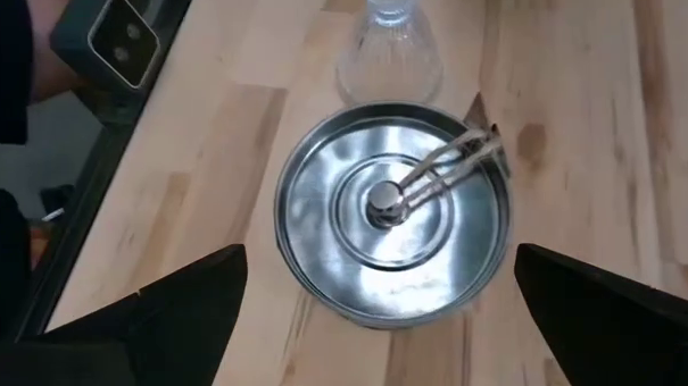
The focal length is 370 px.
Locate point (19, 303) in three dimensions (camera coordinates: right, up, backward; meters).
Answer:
(-0.187, -0.064, -0.215)

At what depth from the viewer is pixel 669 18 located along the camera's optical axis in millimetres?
240

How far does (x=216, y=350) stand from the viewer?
0.087 metres

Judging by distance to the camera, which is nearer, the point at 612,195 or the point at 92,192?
the point at 612,195

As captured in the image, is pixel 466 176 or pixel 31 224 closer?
pixel 466 176

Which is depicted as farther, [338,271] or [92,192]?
[92,192]

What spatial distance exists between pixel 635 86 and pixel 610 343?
222 millimetres

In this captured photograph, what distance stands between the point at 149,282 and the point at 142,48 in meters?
0.151

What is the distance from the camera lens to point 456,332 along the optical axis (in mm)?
184

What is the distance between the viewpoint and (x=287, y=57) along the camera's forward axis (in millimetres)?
259

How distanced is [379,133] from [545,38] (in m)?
0.188

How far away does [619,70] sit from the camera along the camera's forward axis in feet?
0.752

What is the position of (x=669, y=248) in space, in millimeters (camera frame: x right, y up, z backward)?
(171, -29, -187)

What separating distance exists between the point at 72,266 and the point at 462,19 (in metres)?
0.295

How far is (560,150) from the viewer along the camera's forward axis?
0.702 feet

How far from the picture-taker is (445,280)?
112 millimetres

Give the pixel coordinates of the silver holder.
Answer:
(395, 217)

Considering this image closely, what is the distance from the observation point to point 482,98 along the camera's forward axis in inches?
9.14
